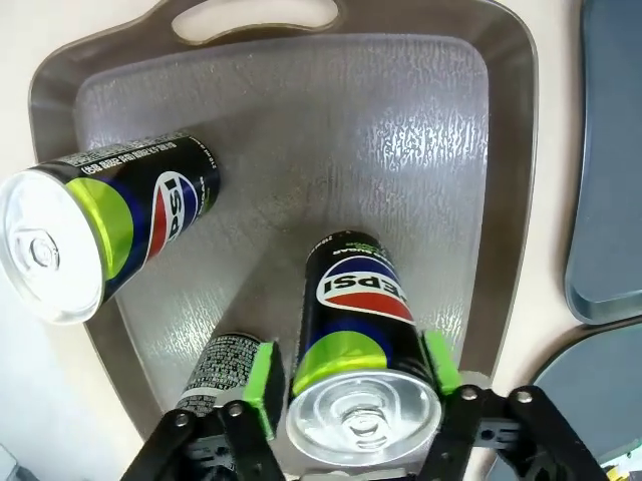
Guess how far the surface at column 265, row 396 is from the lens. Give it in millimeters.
Roughly 103 millimeters.
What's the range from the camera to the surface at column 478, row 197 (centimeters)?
Roughly 19.8 centimeters.
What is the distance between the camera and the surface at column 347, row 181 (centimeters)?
Roughly 19.5 centimeters.
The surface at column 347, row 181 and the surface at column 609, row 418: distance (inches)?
Roughly 16.4 inches.
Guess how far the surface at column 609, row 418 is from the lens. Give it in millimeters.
Roughly 310 millimeters.
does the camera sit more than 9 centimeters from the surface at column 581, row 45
Yes.
